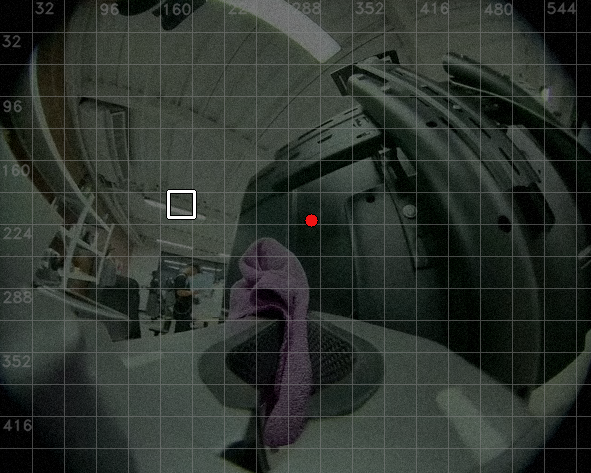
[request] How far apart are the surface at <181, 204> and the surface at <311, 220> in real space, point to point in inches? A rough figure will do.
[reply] 127
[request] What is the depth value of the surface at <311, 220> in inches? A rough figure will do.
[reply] 11
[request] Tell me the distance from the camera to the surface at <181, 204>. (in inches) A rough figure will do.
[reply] 94
